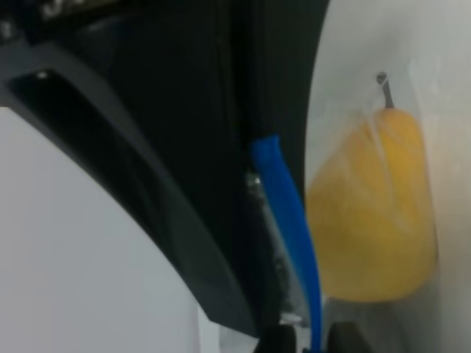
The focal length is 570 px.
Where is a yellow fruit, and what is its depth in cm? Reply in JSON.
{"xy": [371, 222], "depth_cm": 22.7}
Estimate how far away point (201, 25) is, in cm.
8.4
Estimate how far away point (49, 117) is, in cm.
10.6
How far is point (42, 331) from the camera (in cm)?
46.3
